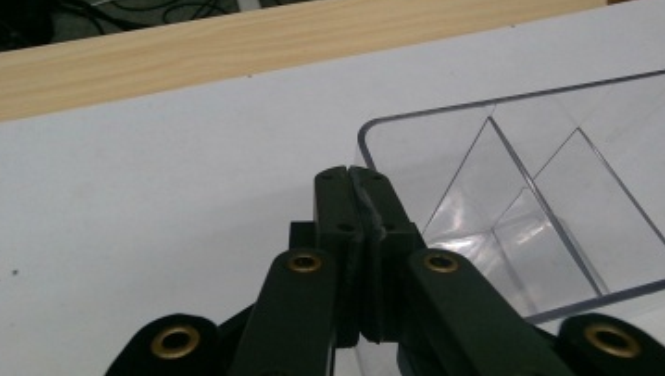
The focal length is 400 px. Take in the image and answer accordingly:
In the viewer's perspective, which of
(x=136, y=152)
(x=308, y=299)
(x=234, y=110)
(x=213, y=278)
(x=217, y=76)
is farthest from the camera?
(x=217, y=76)

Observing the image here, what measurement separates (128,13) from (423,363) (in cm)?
149.1

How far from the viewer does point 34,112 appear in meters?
0.263

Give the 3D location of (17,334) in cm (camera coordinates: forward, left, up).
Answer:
(16.9, 13.9, -6.5)

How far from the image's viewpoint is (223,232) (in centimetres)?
20.2

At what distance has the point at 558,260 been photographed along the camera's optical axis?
20.6 centimetres

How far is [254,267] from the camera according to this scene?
193 mm

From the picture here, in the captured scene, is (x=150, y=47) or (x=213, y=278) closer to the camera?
(x=213, y=278)

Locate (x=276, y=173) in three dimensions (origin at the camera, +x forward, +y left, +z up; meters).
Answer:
(0.223, 0.031, 0.008)

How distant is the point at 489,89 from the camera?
0.875 feet

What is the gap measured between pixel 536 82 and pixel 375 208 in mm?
232

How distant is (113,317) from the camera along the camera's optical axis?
17.6 cm

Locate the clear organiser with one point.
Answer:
(567,206)

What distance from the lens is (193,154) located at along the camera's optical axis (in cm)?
22.7

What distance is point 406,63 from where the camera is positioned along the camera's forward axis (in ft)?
0.904

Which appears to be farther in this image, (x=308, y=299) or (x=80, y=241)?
(x=80, y=241)

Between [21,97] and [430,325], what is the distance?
0.320m

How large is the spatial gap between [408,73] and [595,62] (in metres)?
0.134
